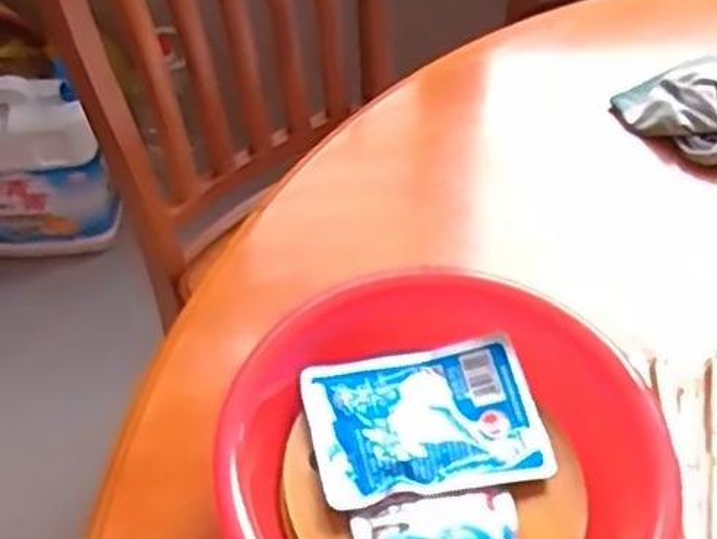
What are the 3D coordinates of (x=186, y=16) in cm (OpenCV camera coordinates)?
(-18.3, -26.9, 93.1)

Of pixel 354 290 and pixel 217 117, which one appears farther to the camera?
pixel 217 117

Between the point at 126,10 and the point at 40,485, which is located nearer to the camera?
the point at 126,10

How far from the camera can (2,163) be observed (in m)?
1.401

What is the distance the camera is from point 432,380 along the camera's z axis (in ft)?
1.784

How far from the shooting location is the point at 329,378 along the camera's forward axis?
0.533m

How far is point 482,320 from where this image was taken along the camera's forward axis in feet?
1.780

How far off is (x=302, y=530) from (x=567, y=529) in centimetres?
14.0

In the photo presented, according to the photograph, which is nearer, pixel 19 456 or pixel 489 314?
pixel 489 314

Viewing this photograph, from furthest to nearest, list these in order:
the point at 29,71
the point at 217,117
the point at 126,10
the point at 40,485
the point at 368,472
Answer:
the point at 29,71 > the point at 40,485 > the point at 217,117 > the point at 126,10 > the point at 368,472

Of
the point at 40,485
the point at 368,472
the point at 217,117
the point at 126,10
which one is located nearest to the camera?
the point at 368,472

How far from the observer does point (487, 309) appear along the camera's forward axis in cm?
54.2

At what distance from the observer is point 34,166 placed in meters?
1.413

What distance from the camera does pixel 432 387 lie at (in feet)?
1.773

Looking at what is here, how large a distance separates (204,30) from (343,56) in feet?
0.651

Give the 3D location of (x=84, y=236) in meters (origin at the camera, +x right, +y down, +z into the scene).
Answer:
(-0.492, -0.059, 1.577)

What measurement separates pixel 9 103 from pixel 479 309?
110.7 centimetres

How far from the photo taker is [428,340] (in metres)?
0.545

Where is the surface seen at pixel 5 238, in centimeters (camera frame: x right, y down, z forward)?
(-61.2, -5.4, 151.5)

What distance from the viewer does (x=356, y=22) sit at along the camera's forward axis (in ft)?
3.508

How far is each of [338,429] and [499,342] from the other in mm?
109

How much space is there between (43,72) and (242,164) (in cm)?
59.0

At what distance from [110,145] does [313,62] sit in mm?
602
